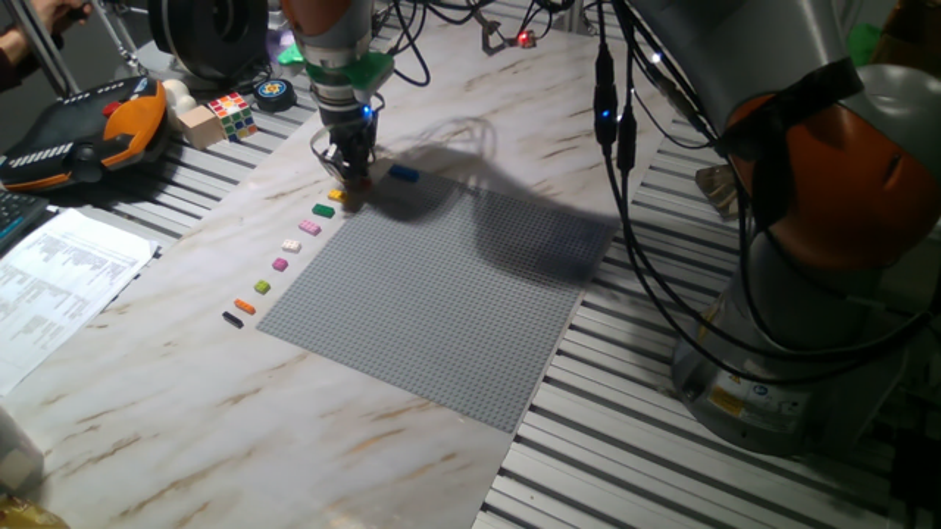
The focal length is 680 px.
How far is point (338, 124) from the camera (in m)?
0.975
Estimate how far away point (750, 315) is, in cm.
68.0
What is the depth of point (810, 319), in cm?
65.1
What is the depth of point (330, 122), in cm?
98.0
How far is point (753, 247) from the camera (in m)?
0.697
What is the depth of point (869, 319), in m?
0.649
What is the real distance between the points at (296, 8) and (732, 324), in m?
0.616
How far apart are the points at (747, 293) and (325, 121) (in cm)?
62.2
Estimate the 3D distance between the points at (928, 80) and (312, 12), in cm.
63.6
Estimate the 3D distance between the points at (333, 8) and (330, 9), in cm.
0.4
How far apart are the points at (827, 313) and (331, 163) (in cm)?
68.0
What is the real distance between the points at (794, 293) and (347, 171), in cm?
66.8
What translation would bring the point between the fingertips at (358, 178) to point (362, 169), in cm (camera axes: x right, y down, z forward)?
0.6, -1.5, 0.6
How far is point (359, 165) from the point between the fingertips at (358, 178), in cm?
2.2
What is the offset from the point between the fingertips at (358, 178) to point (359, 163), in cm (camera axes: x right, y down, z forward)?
0.3, -2.4, -0.2
